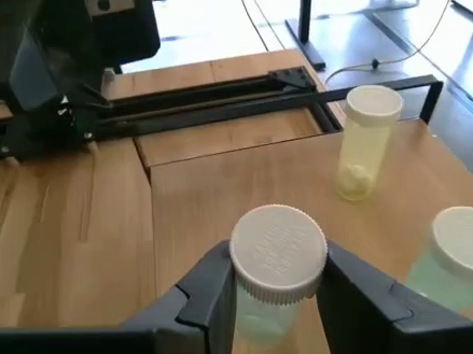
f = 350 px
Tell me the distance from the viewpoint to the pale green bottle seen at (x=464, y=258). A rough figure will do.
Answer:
roughly 11cm
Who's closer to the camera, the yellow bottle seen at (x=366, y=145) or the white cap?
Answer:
the white cap
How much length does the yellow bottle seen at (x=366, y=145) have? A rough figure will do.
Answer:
roughly 7cm
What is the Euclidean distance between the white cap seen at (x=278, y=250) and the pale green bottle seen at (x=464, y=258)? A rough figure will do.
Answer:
roughly 6cm
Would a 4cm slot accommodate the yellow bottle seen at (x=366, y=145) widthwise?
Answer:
yes
